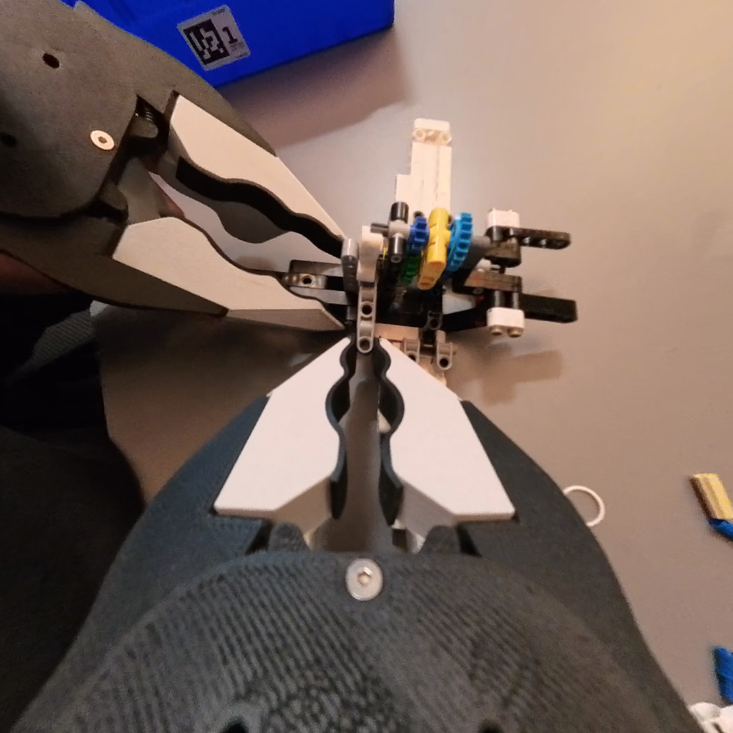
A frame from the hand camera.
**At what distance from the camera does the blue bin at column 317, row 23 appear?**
About 8.9 in from the camera.

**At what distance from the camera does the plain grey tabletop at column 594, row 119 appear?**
About 7.2 in from the camera.

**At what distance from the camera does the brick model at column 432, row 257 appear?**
About 4.6 in from the camera.

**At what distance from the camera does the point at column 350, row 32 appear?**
About 9.2 in from the camera.

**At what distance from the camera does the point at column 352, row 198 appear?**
About 8.0 in from the camera.

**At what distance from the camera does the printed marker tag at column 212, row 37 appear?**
About 8.9 in from the camera.

